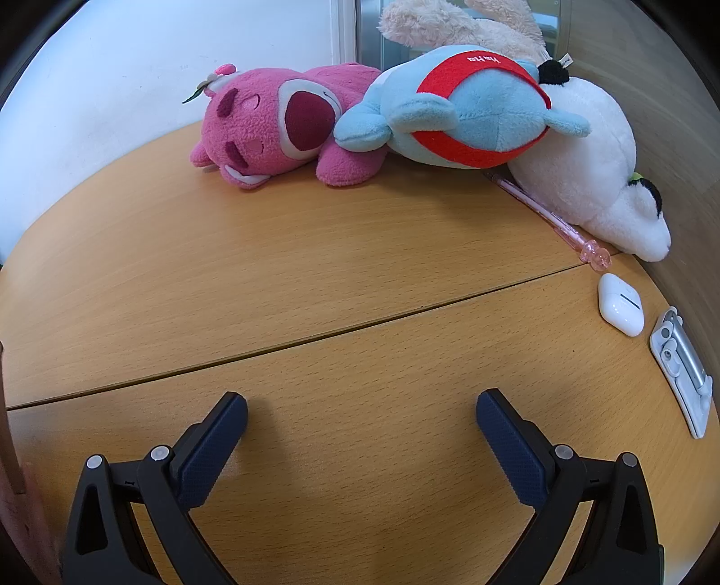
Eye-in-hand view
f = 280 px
Question: Where in the image can you see a pink plush bear?
Answer: <279, 124>

Question: Give the pixel coordinates of a translucent pink pen.
Answer: <547, 214>

Question: camera to the blue-and-red plush at <468, 117> distance pls
Answer: Around 140 millimeters.

